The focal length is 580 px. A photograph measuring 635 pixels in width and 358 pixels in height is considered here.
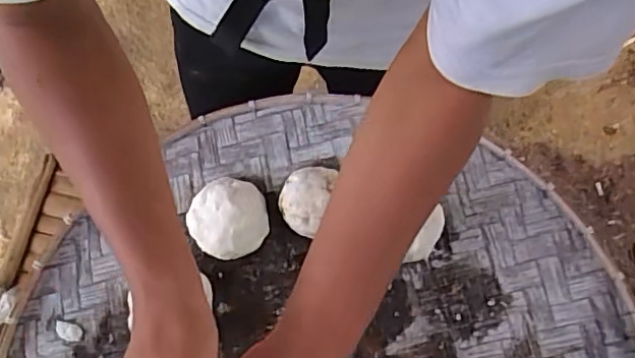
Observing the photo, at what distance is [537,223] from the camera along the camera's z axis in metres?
0.675

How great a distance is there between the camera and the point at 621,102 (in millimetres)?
1347

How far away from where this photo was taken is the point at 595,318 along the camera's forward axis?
64.6 cm

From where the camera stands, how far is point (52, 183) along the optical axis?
92.5 centimetres

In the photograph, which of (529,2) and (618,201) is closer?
(529,2)

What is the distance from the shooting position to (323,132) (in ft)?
2.334

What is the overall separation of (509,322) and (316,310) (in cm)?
35.2

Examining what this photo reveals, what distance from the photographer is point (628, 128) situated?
134.1cm

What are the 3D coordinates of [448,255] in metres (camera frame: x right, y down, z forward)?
(0.151, 0.089, 0.675)

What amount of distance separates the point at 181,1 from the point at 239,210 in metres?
0.237

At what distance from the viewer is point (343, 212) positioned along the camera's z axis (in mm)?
406

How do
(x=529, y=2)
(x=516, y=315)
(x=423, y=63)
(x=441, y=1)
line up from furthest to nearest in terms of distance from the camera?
(x=516, y=315), (x=423, y=63), (x=441, y=1), (x=529, y=2)

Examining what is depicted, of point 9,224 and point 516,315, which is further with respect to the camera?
point 9,224

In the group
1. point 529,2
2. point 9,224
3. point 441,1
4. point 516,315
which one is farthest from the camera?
point 9,224

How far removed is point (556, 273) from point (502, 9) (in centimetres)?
43.1

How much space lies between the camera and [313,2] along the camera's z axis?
50.8cm

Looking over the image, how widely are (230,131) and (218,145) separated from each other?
0.076 feet

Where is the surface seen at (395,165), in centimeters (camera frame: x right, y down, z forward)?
(5.2, -0.9, 39.1)

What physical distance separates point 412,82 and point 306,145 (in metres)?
0.315

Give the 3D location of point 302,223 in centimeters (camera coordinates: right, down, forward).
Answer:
(-1.6, 4.9, 64.1)

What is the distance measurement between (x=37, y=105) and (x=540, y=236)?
0.534m

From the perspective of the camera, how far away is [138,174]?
15.66 inches

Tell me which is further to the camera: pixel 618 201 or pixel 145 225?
pixel 618 201
